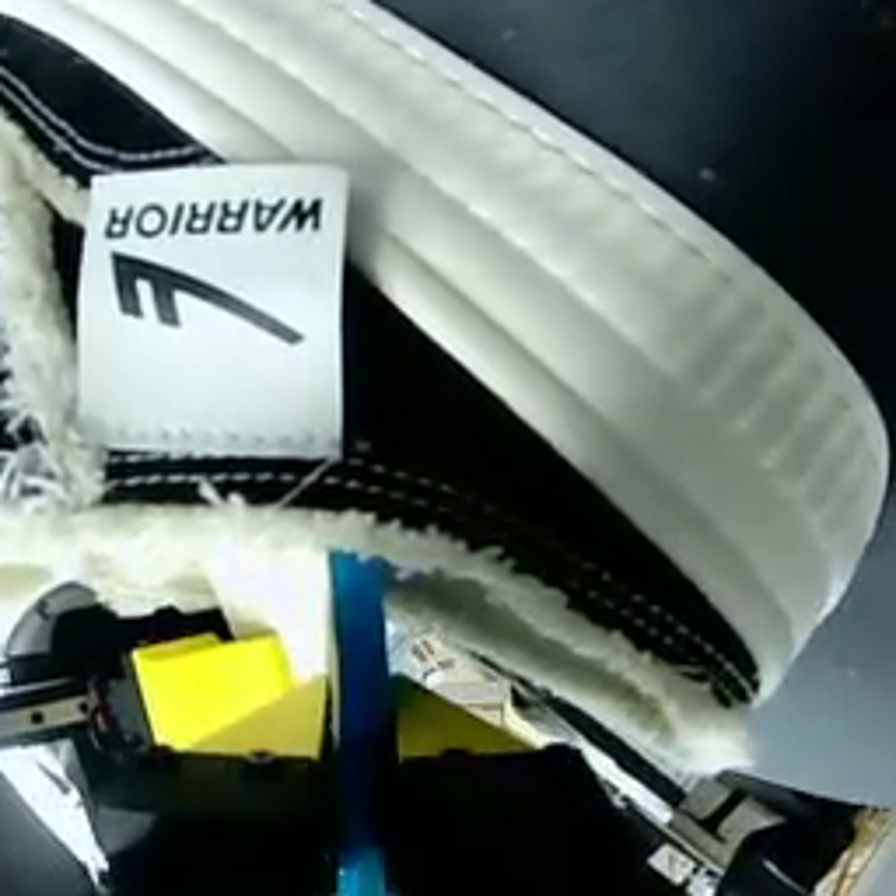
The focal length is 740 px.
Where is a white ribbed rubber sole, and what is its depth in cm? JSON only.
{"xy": [624, 327], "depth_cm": 8.2}
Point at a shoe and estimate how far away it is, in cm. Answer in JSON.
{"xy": [607, 463], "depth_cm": 8.2}
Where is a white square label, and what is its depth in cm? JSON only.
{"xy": [211, 264], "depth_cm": 9.0}
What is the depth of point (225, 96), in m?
0.095
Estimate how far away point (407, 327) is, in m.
0.087
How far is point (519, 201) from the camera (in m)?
0.086
